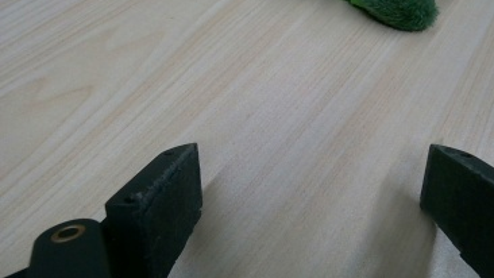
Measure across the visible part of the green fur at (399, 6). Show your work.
Physical size ≈ 3.3 cm
Endpoints: (362, 6), (435, 6)
Apparent size = 435 − 362 = 73 px
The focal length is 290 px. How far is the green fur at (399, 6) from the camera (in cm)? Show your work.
Depth = focal length × physical size ÷ apparent size = 290 × 3.3 ÷ 73 = 13.1 cm
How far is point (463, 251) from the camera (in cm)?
7.6
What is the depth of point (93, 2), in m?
0.156
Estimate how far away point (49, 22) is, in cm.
14.9
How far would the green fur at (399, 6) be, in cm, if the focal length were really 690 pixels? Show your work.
Depth = focal length × physical size ÷ apparent size = 690 × 3.3 ÷ 73 = 31.2 cm
